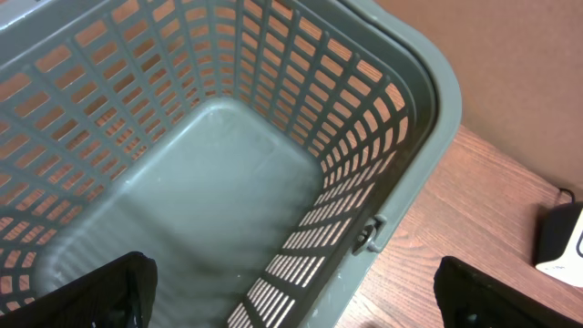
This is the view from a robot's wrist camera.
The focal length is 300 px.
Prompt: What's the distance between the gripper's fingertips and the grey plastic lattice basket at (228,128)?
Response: The distance from the fingertips to the grey plastic lattice basket is 39.8 cm.

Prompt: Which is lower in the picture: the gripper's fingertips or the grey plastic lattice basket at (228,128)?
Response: The gripper's fingertips are lower in the picture.

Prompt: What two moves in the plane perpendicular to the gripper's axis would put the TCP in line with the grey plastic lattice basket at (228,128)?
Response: The sideways and vertical offset from the gripper's axis to the grey plastic lattice basket at (228,128) is 10.2 cm left and 8.3 cm down.

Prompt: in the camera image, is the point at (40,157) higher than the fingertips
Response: Yes.

